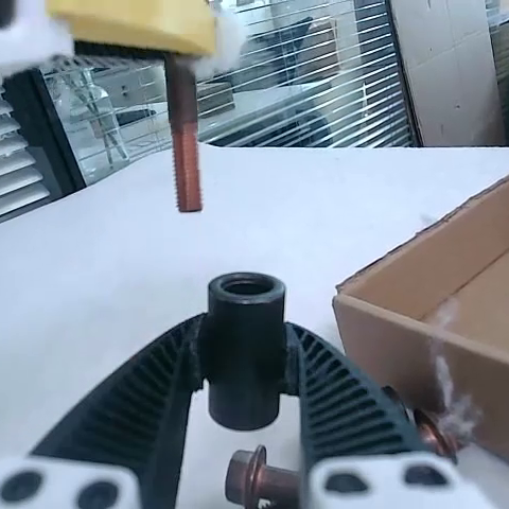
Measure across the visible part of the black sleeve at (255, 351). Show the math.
Actual size ≈ 2.0 cm
Edges: (203, 351), (285, 351)
Size in pixels = 285 − 203 = 82 px
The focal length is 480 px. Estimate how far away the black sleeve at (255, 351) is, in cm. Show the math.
Depth = focal length × actual size / size in pixels = 480 × 2.0 / 82 = 11.7 cm
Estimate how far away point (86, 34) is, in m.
0.111
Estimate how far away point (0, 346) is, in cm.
29.2
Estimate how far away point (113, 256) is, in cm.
37.9
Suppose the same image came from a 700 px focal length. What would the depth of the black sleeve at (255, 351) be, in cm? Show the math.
Depth = focal length × actual size / size in pixels = 700 × 2.0 / 82 = 17.1 cm
